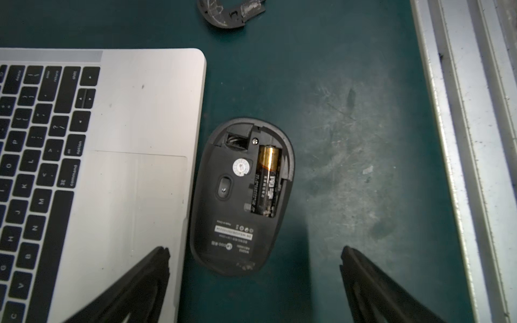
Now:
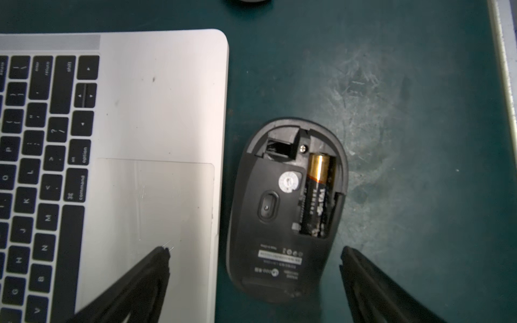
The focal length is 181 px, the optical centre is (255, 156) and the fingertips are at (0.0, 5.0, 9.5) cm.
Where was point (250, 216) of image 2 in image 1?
[207, 195]
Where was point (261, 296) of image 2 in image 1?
[217, 269]
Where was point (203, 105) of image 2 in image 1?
[181, 108]
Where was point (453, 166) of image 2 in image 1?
[391, 163]
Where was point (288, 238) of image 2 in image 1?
[240, 216]
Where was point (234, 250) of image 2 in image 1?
[195, 225]
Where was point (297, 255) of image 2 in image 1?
[248, 231]
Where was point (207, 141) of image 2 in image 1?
[183, 138]
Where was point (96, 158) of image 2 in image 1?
[88, 150]
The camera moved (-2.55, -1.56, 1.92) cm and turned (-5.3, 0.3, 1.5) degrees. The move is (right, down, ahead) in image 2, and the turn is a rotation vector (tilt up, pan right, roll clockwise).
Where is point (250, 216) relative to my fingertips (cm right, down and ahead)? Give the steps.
Match in image 1: (207, 195)
Lens distortion: small
Without the rotation = (207, 195) rotated by (5.3, -0.3, -1.5) degrees = (208, 179)
Disparity in x = 208 - 250 = -42 px
Pixels from centre = 208 - 255 = -47 px
Depth = (focal length · move right - pixels from centre · move ahead) / disparity = (181 · (-2.55) - (-47) · 1.92) / (-42) = (-461.55 - (-90.24)) / (-42) = -371.31 / (-42) = 8.8 cm
Right of the camera ≈ -0.3 cm
Down from the camera ≈ 2.7 cm
Offset = (right, down, depth) - fingertips = (-0.3, 2.7, 8.8) - (0.0, 5.0, 9.5) = (-0.3, -2.3, -0.7) cm
Is that point where the fingertips would close? no
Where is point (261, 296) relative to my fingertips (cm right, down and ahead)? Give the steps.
Match in image 1: (217, 269)
Lens distortion: small
Without the rotation = (217, 269) rotated by (5.3, -0.3, -1.5) degrees = (221, 248)
Disparity in y = 248 - 296 = -48 px
Pixels from centre = 248 - 156 = 92 px
Depth = (focal length · move down - pixels from centre · move ahead) / disparity = (181 · (-1.56) - 92 · 1.92) / (-48) = (-282.36 - 176.64) / (-48) = -459 / (-48) = 9.6 cm
Right of the camera ≈ 0.3 cm
Down from the camera ≈ 6.9 cm
Offset = (right, down, depth) - fingertips = (0.3, 6.9, 9.6) - (0.0, 5.0, 9.5) = (0.3, 1.9, 0.1) cm
Is that point where the fingertips would close? maybe
